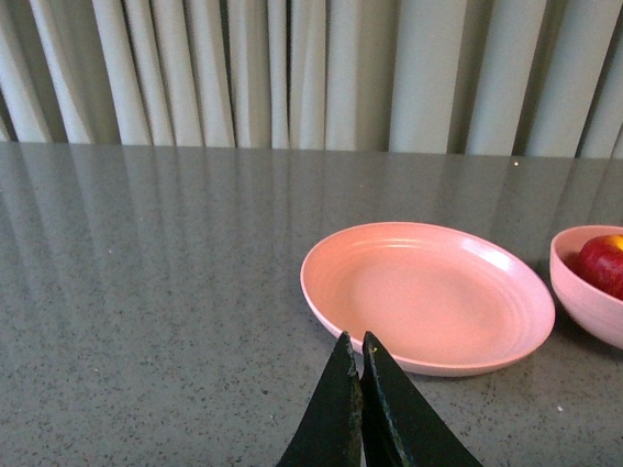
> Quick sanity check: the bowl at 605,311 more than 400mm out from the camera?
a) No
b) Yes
a
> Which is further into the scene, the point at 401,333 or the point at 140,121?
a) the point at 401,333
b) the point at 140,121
b
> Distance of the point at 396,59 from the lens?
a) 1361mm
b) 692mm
b
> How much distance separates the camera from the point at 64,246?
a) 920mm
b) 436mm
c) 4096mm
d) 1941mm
b
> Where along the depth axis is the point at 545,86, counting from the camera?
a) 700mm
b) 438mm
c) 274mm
a
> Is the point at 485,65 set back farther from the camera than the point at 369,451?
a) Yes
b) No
a
